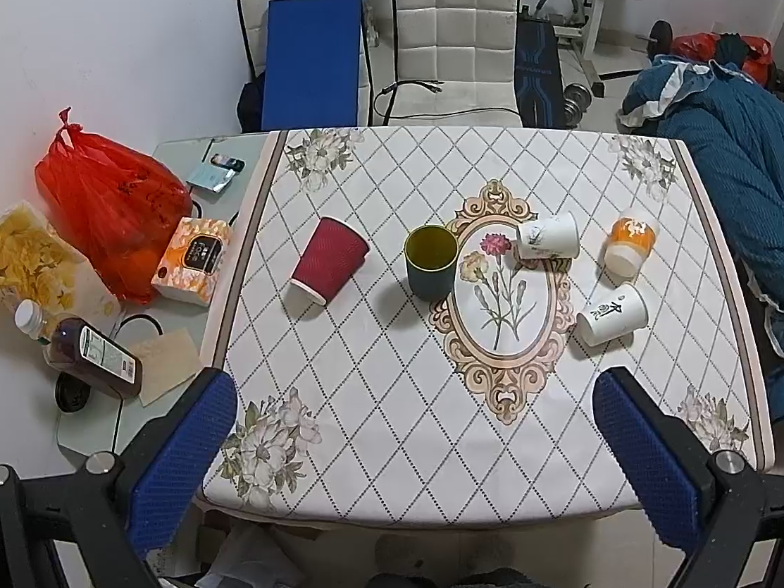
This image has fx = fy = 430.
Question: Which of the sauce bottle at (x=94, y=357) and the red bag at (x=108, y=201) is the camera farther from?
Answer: red bag

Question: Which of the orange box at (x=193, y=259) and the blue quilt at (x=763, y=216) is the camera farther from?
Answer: blue quilt

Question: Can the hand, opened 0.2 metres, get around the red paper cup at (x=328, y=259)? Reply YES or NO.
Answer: YES

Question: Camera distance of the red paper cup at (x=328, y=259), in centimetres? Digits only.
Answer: 60.2

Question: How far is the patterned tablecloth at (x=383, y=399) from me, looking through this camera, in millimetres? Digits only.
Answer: 553

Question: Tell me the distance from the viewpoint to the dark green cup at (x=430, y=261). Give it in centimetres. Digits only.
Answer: 60.1

